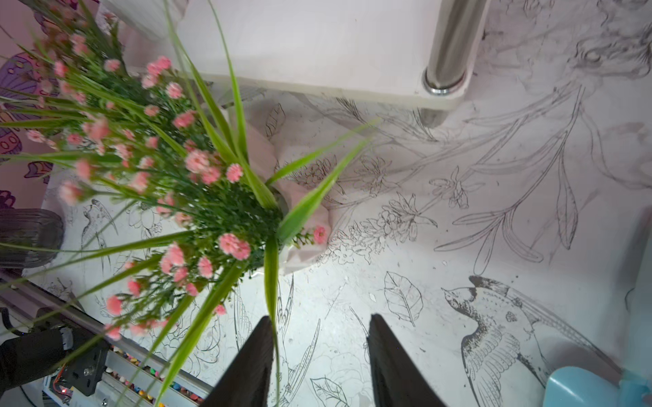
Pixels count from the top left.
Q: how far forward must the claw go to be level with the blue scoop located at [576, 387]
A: 2.6 centimetres
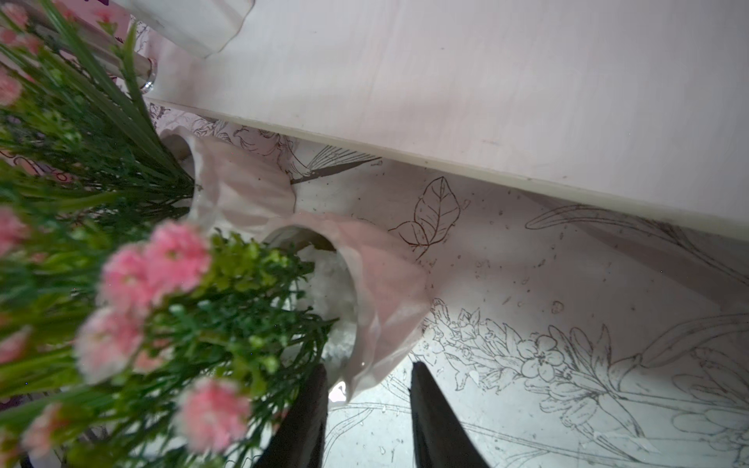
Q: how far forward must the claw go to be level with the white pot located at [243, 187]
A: 11.4 centimetres
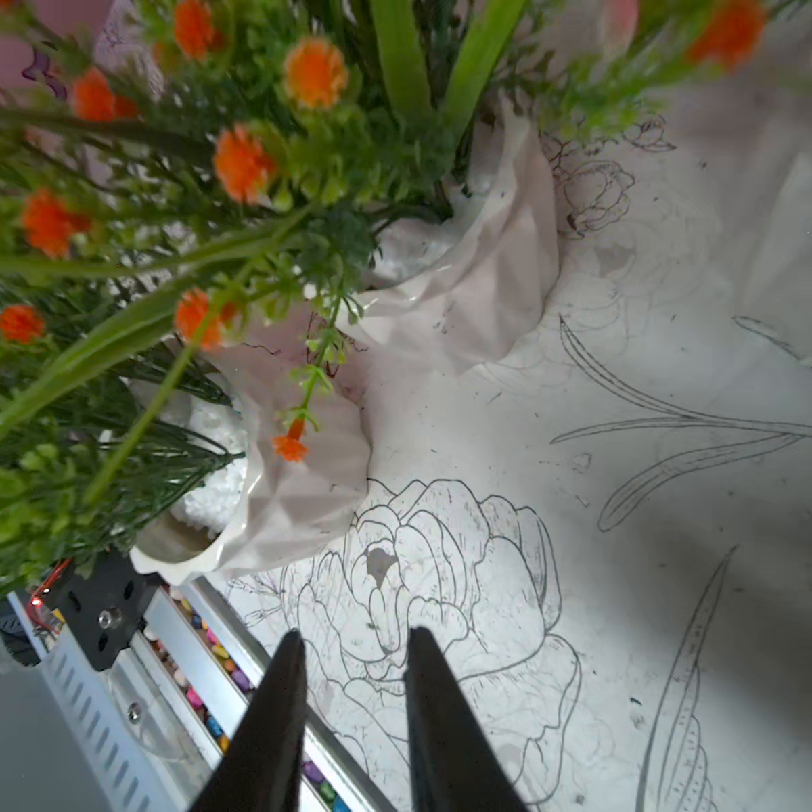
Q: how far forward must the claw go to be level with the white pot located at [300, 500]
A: 7.3 centimetres
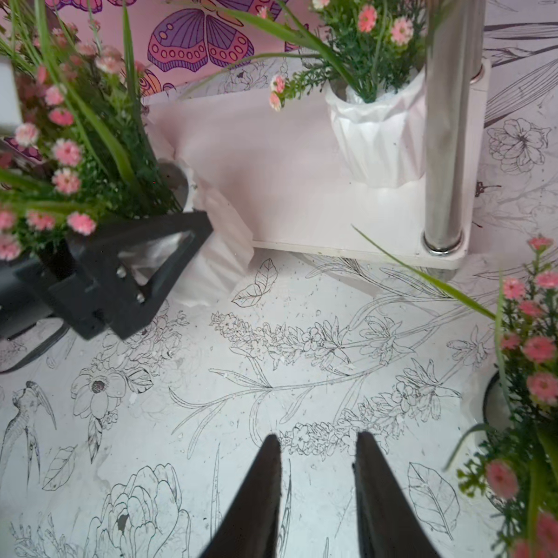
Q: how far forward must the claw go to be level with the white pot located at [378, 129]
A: 18.3 centimetres
